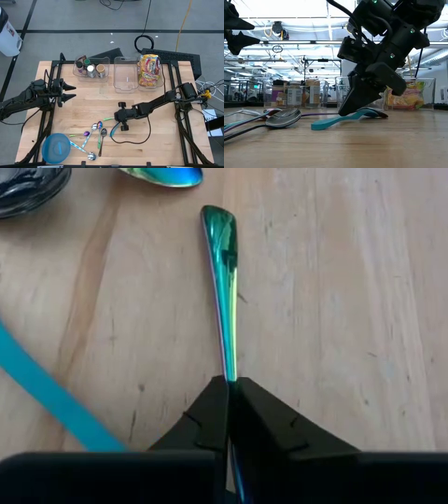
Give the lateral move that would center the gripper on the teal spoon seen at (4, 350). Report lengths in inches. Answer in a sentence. The left-right offset of the teal spoon seen at (4, 350) with respect to the end effector is 2.7 in to the left.
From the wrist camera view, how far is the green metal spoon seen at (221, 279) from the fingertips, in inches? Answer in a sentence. Distance from the claw tips to the green metal spoon seen at (221, 279) is estimated at 1.5 in.
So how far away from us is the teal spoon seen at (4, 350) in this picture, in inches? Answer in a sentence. In camera coordinates, the teal spoon seen at (4, 350) has a depth of 3.5 in.
